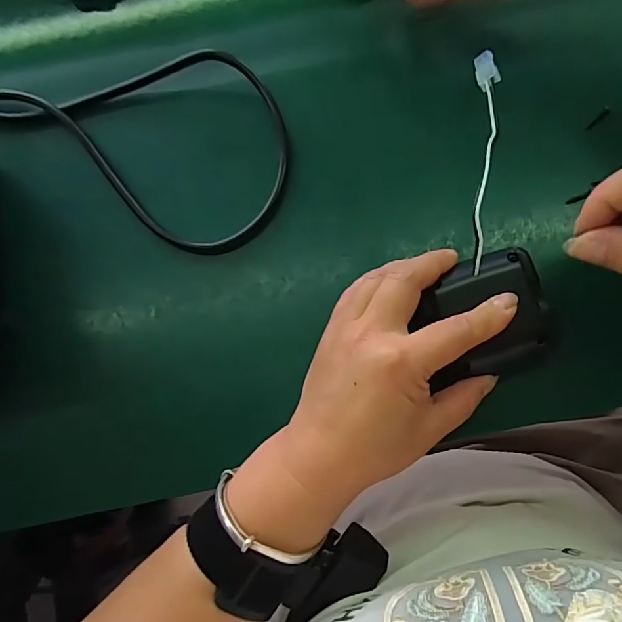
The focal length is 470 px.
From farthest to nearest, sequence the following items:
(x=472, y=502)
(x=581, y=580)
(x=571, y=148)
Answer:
(x=472, y=502), (x=571, y=148), (x=581, y=580)

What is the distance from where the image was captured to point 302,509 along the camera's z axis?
22.1 centimetres

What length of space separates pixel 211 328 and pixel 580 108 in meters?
0.273

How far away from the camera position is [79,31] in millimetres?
371

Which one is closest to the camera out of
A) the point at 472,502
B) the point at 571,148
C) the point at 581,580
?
the point at 581,580

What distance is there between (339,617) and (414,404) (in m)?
0.111

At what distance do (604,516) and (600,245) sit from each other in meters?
0.252

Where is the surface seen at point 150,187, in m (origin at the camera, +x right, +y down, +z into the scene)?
(-0.098, -0.077, 0.329)

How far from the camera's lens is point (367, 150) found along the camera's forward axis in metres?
0.306

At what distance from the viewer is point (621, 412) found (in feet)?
1.325

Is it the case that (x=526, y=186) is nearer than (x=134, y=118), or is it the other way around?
(x=526, y=186)

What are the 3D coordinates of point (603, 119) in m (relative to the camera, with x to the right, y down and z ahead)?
(0.188, -0.122, 0.284)

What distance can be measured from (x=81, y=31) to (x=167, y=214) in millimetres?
152

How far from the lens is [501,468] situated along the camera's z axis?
37.6cm

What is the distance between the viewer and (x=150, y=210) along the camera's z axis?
0.325 metres

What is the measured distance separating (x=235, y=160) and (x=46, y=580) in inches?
22.74

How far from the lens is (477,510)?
0.321 metres

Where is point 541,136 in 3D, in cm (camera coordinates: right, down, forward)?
(15.0, -11.3, 29.4)

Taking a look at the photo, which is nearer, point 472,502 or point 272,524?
point 272,524

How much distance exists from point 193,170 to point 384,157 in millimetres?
123

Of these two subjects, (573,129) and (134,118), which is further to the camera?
(134,118)

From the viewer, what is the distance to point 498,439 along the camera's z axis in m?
0.412

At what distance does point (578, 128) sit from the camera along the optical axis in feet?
0.948
